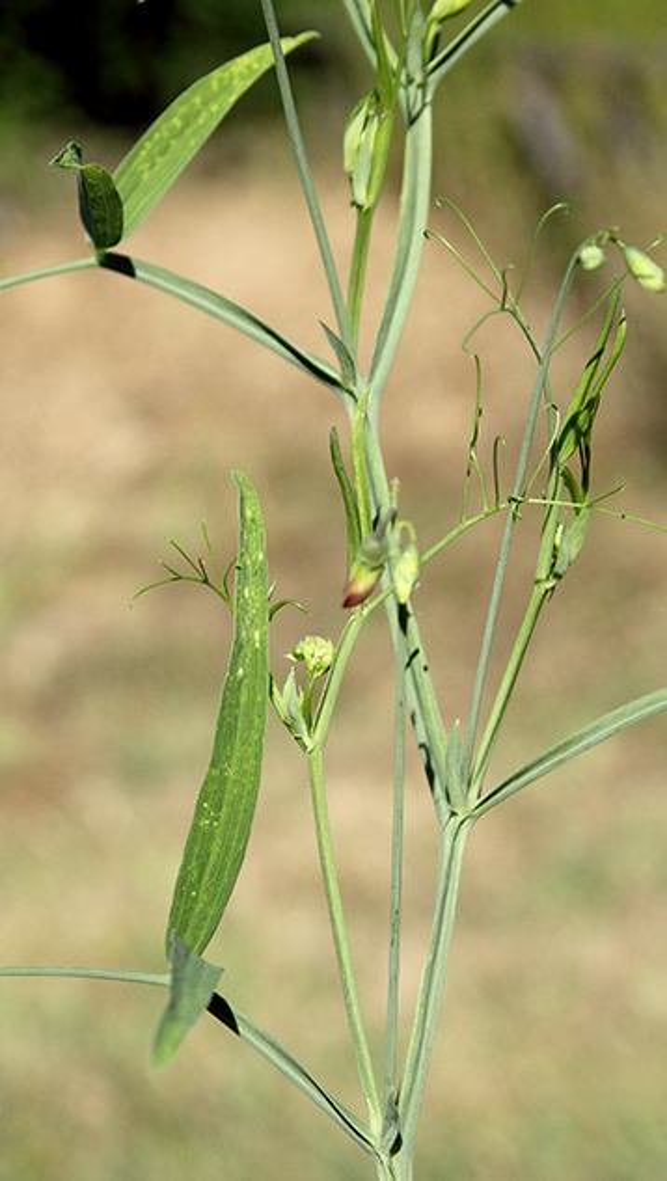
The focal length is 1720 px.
Prompt: depth from camera for the green plant stem at 513,520
Reply in plain English.
Response: It's 24cm away.

Prompt: Estimate the distance that separates the green plant stem at 513,520 and the small green bud at 362,148. Reply in plain English.
Response: Straight line: 5cm.

Prompt: How distant is point 90,185 from point 230,764? Reply in plain English.
Response: Approximately 8cm.

Prompt: How far back from the lens is the small green bud at 362,148? Reply in plain English.
Response: Maybe 23cm.

Prompt: quick q: point 215,811 under 12cm from the cam? Yes or no?
Response: No

Prompt: Checking: how far is point 90,185 from my camera right now? Reply in plain English.
Response: That's 23cm.

